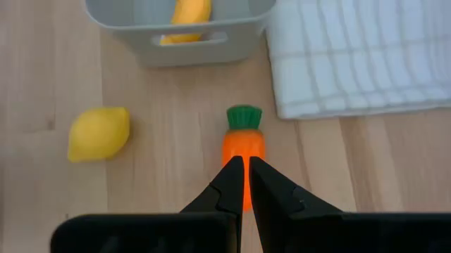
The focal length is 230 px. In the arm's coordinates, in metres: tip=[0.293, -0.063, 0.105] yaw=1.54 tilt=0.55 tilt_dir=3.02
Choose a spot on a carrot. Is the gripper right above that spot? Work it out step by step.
Carrot: pixel (242, 143)
Where the gripper would land: (232, 171)
Error right in the picture: about 0.006 m
Error up in the picture: about 0.022 m
Picture right, in the arm's axes = (cos(yaw), sin(yaw)) = (cos(1.54), sin(1.54)) = (0.031, 1.000)
Picture up, in the arm's axes = (-sin(yaw), cos(yaw)) = (-1.000, 0.031)
Move = error right * picture right + error up * picture up = 0.006 * (0.031, 1.000) + 0.022 * (-1.000, 0.031) = (-0.022, 0.007) m
New position = tip + move = (0.293, -0.063) + (-0.022, 0.007) = (0.271, -0.056) m
Length of the move = sqrt((-0.022)^2 + 0.007^2) = 0.023 m
Lined up (within 0.02 m)? 0.023 >= 0.02, so no
